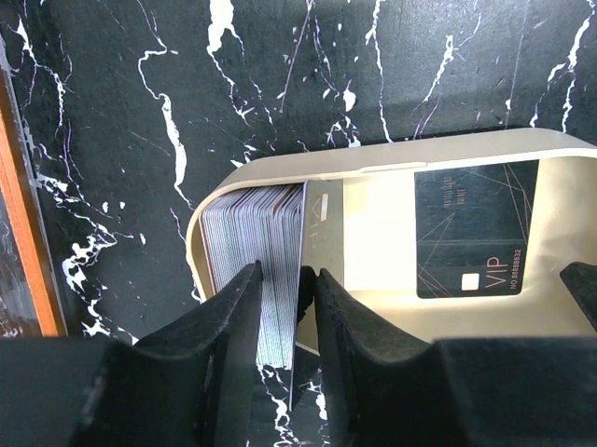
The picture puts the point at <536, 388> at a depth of 3.1 centimeters.
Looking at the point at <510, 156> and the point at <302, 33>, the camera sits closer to the point at <510, 156>.
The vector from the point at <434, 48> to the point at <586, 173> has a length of 8.6 centimeters.
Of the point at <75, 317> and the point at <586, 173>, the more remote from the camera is the point at <75, 317>.
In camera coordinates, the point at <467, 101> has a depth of 16.1 centimeters.
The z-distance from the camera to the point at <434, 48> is 15.3 centimeters.
